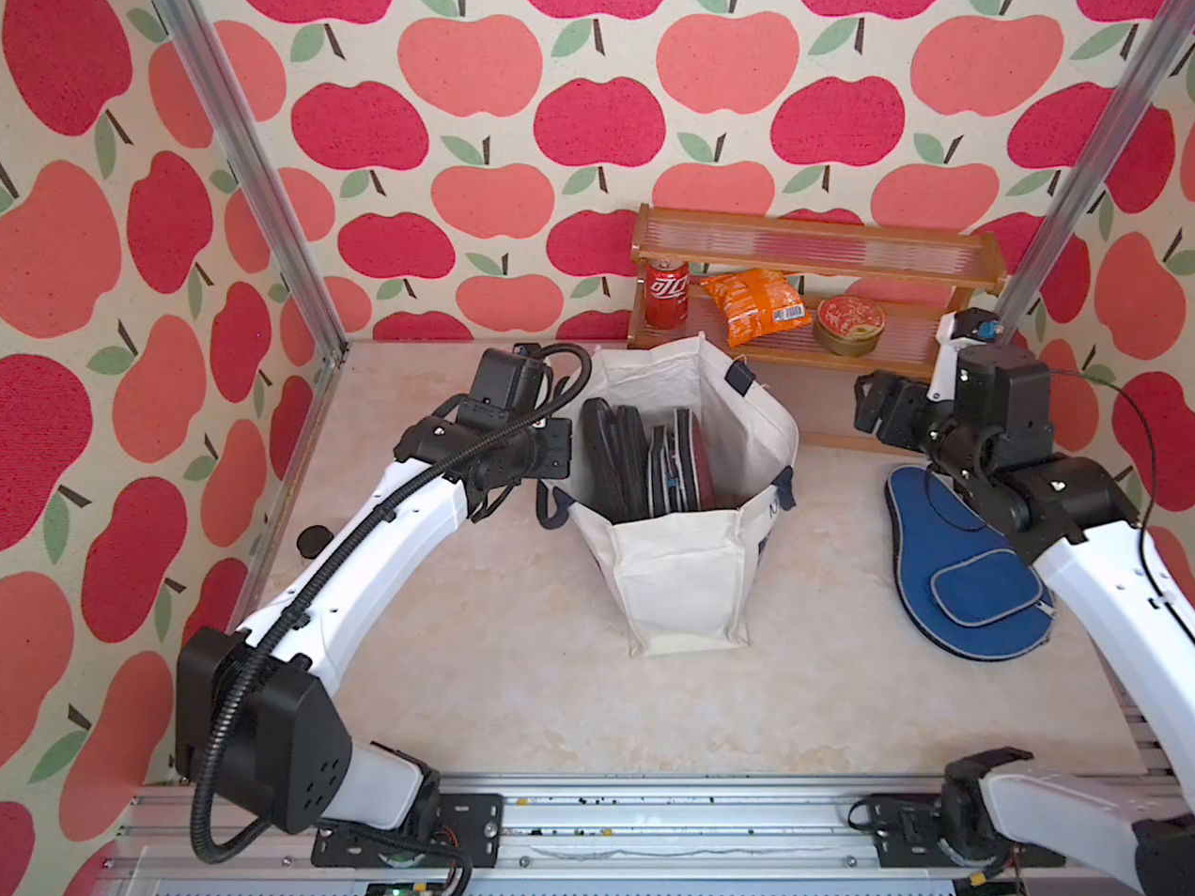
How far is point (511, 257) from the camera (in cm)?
114.2
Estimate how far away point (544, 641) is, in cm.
91.5
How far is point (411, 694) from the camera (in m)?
0.855
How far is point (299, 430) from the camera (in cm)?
117.2
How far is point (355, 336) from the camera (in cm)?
127.8
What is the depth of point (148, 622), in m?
0.793
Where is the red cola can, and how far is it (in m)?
(667, 280), 0.964 m
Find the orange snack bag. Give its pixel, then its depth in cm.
(760, 303), 101.3 cm
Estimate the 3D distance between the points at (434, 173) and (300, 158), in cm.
19.0
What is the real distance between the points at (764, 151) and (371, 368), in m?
0.747
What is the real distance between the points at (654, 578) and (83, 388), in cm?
62.4
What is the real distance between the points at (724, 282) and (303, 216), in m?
0.666
